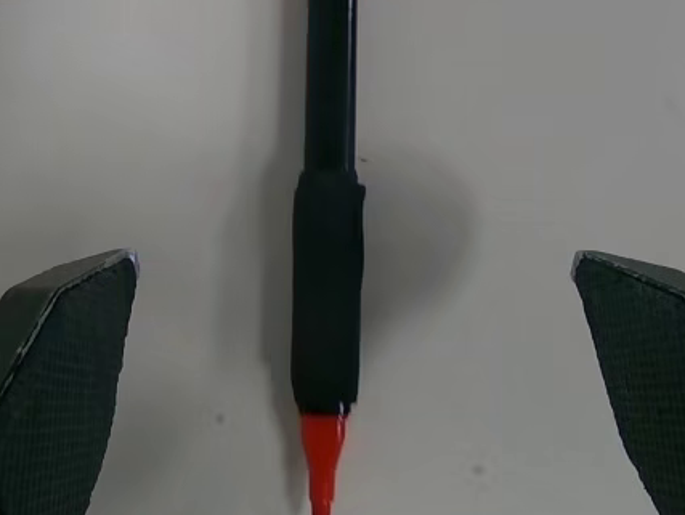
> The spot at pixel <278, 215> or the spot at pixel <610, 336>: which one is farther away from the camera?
spot at pixel <278, 215>
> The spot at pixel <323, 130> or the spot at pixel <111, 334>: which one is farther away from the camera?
spot at pixel <323, 130>
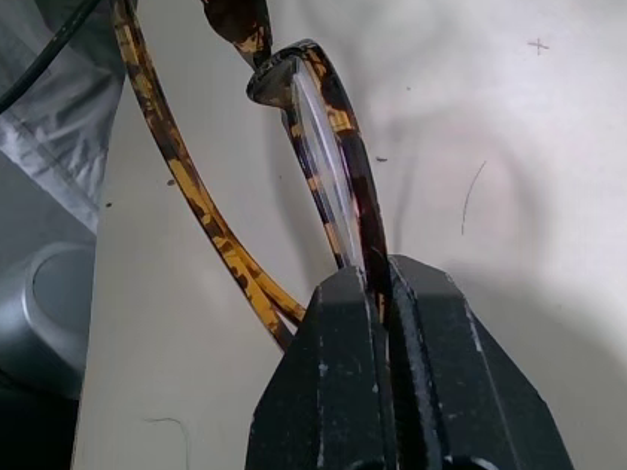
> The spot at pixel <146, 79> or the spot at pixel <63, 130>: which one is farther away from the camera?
spot at pixel <63, 130>
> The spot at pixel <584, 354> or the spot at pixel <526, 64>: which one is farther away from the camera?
spot at pixel <526, 64>
